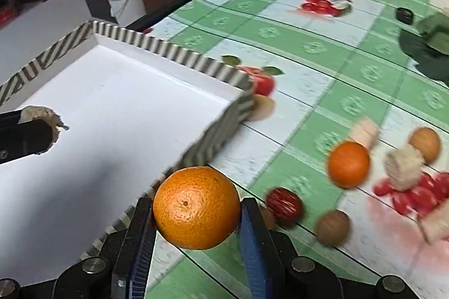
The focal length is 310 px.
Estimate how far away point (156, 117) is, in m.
0.261
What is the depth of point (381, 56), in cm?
26.5
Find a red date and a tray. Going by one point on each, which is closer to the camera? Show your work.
Red date: at (284, 206), depth ≈ 17.3 cm
Tray: at (168, 54), depth ≈ 28.0 cm
Depths: 17.3 < 28.0
Closer: red date
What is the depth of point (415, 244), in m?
0.147
